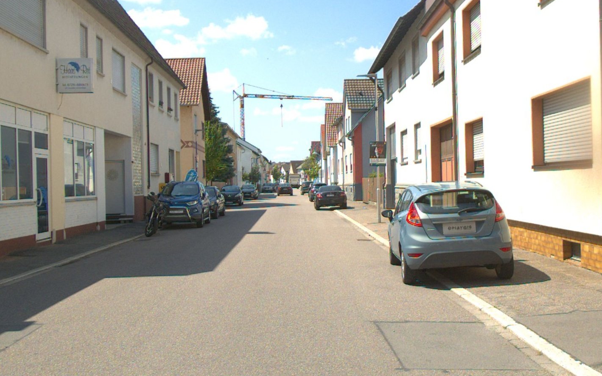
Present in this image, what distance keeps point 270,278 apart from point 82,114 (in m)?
12.4

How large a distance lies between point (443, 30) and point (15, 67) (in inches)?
476

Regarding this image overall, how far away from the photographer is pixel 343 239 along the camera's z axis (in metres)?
18.8

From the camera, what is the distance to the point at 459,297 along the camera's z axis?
929 centimetres

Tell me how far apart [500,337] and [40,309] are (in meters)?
5.60

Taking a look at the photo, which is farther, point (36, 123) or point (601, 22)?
point (36, 123)

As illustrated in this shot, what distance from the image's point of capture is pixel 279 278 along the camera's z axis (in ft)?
36.3

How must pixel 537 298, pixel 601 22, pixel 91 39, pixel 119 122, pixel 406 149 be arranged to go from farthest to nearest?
pixel 406 149 → pixel 119 122 → pixel 91 39 → pixel 601 22 → pixel 537 298

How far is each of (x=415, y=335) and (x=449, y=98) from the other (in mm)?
13955

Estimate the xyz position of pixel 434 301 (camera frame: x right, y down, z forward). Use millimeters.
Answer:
(1758, 1424, 9009)

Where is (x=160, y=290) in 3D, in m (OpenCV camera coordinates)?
(-2.05, 1.41, 9.99)

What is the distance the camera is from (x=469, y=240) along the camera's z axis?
32.4 feet

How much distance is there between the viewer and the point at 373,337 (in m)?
6.83

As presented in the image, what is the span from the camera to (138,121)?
29.3 meters

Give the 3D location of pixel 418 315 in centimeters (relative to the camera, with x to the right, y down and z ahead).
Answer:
(136, 141, 798)

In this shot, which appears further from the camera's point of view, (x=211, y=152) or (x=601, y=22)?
(x=211, y=152)

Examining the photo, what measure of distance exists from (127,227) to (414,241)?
1734 centimetres

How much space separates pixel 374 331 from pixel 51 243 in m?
13.4

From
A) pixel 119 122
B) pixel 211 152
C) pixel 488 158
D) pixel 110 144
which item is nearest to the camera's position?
pixel 488 158

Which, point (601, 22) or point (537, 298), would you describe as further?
point (601, 22)

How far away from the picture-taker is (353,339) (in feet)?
22.2

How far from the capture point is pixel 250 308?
836 cm

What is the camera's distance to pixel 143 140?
29930mm
